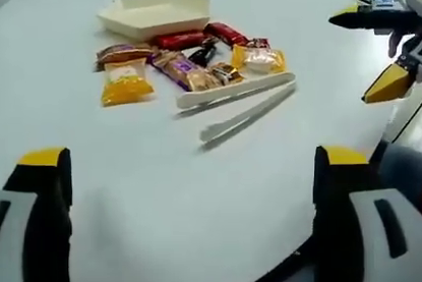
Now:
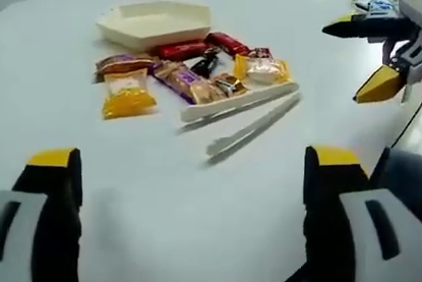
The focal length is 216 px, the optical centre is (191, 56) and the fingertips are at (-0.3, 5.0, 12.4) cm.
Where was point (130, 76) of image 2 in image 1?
[129, 65]
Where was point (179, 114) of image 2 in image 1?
[175, 101]
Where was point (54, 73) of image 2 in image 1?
[56, 64]
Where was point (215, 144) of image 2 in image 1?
[209, 130]
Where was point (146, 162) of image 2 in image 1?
[142, 148]
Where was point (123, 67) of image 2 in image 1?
[122, 56]
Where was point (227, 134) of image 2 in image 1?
[221, 121]
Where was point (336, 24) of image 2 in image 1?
[342, 15]
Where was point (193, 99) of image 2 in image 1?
[189, 86]
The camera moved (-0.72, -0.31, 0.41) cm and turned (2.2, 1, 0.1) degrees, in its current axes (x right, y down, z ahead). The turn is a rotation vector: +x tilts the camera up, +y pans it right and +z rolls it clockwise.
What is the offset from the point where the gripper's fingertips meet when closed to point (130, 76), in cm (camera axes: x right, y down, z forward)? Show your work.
In image 1: (129, 65)
Lens distortion: small
With the camera's turn undone = (129, 65) rotated by (-2.2, -1, -0.1) degrees = (125, 74)
Parallax in x = 125 − 130 = -5 px, too small to triangulate
Depth by eye ≈ 23.8 cm
Right of the camera ≈ -6.9 cm
Down from the camera ≈ 2.3 cm
From the fingertips = (right, down, depth) − fingertips = (-6.9, 2.3, 23.8) − (-0.3, 5.0, 12.4) = (-6.6, -2.7, 11.4) cm
Would the fingertips close on that exact spot? no
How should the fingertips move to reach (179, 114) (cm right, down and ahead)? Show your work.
In image 1: (175, 101)
Lens distortion: small
With the camera's turn undone = (175, 101) rotated by (-2.2, -1, -0.1) degrees = (171, 110)
Parallax in x = 171 − 179 = -8 px, too small to triangulate
Depth by eye ≈ 20.5 cm
Right of the camera ≈ -1.2 cm
Down from the camera ≈ 5.7 cm
From the fingertips = (right, down, depth) − fingertips = (-1.2, 5.7, 20.5) − (-0.3, 5.0, 12.4) = (-0.9, 0.7, 8.1) cm
Would the fingertips close on that exact spot? no
